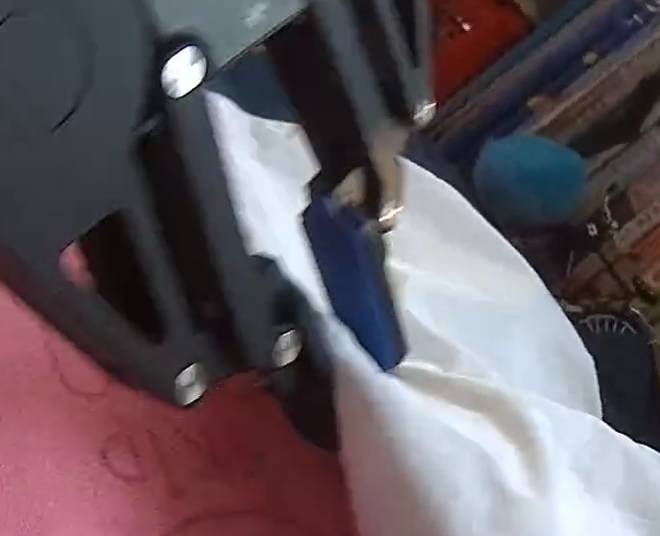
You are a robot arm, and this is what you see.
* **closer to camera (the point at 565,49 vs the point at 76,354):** The point at 76,354
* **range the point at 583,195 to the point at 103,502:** 16.3 inches
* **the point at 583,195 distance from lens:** 19.2 inches
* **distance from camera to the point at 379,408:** 6.0 inches
